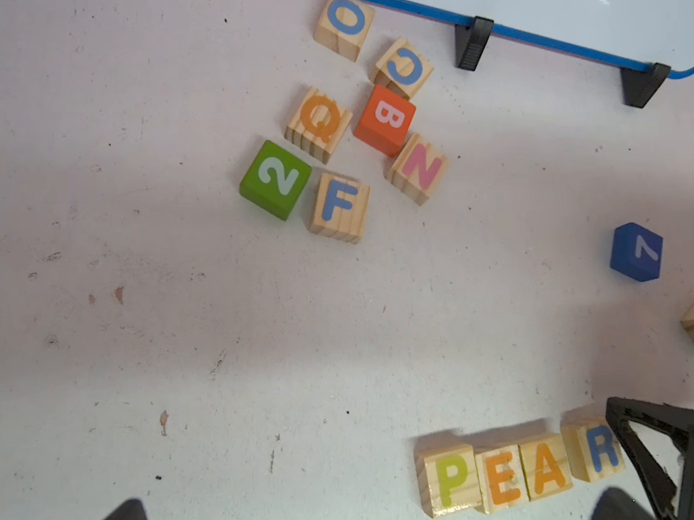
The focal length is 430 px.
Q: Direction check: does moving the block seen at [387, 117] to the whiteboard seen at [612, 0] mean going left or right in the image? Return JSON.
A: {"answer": "right"}
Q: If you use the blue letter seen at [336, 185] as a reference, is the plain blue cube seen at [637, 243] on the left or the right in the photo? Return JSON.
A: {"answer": "right"}
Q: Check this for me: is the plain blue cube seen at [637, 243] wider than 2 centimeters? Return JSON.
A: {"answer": true}
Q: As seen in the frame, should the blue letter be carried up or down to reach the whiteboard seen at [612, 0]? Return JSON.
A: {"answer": "up"}
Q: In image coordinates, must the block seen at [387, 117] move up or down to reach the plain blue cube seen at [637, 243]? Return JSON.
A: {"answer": "down"}
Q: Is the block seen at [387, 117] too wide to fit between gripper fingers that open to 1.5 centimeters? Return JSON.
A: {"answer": true}
